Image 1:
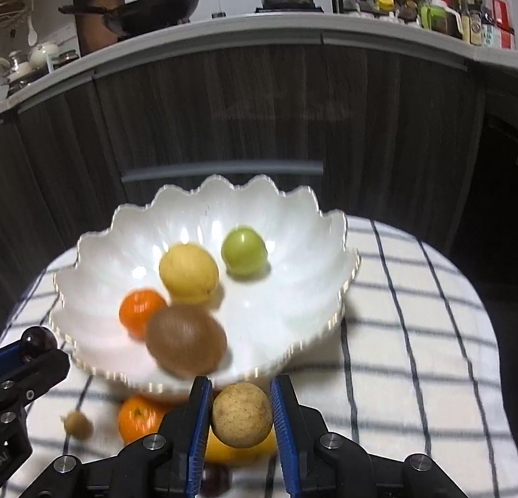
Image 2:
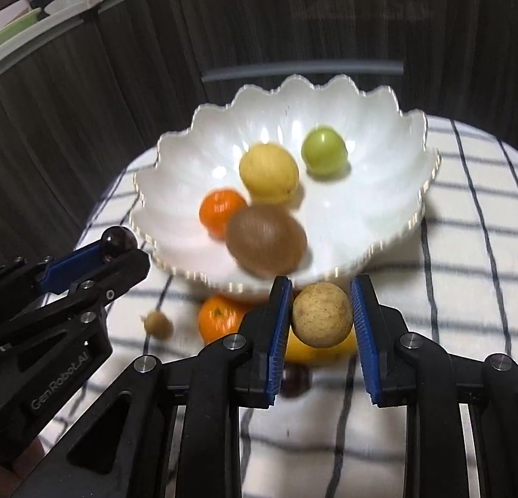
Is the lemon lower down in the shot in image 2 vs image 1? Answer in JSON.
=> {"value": "no"}
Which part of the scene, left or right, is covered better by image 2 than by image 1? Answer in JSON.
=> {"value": "left"}
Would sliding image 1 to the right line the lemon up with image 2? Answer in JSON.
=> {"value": "yes"}
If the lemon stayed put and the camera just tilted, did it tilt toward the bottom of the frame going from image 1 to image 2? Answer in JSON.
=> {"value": "yes"}
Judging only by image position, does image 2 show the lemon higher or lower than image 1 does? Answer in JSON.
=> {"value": "higher"}
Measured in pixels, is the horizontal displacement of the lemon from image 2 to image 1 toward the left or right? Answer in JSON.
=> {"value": "left"}
